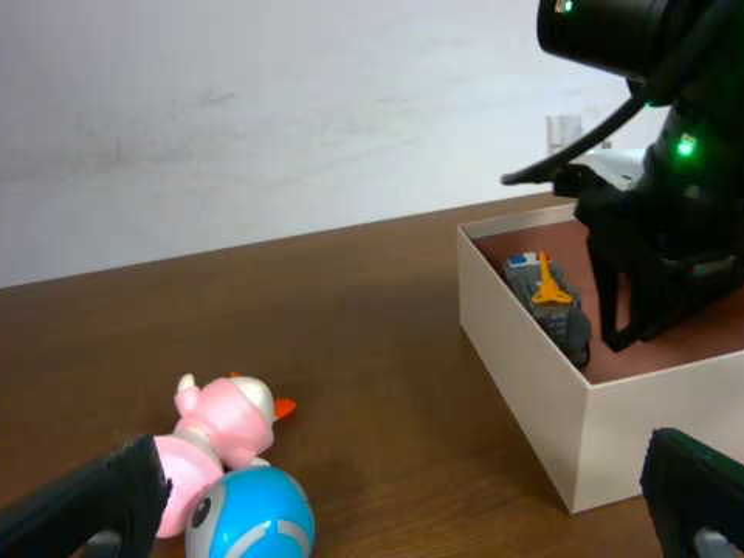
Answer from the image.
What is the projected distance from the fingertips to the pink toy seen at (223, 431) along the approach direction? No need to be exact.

16 centimeters

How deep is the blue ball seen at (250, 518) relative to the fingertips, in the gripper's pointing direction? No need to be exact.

8 centimeters

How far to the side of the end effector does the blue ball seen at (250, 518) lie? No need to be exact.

left by 7 centimeters

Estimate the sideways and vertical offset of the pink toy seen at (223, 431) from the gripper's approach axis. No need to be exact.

left by 11 centimeters and down by 14 centimeters

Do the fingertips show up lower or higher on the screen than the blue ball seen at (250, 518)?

higher

